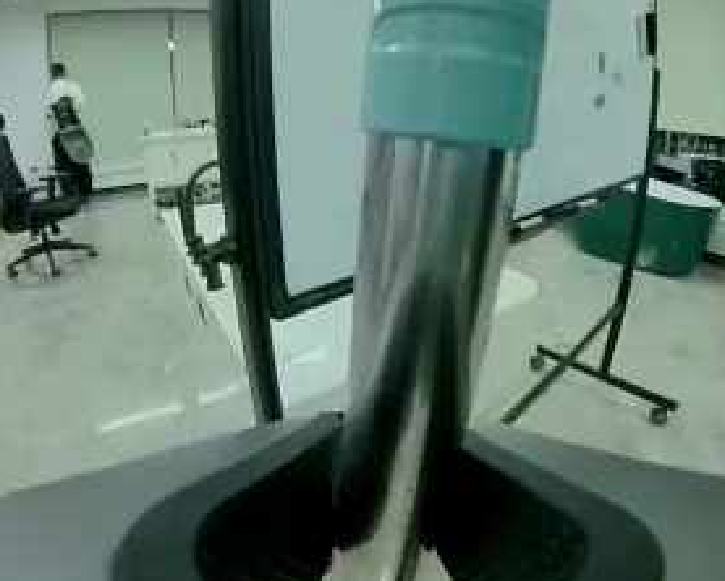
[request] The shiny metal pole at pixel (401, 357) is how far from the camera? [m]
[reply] 0.077
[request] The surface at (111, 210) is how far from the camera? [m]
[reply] 3.983
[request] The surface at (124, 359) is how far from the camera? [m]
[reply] 1.656
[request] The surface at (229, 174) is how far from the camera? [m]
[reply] 0.269
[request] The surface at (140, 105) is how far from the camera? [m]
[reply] 4.724
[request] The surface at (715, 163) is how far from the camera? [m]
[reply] 2.212
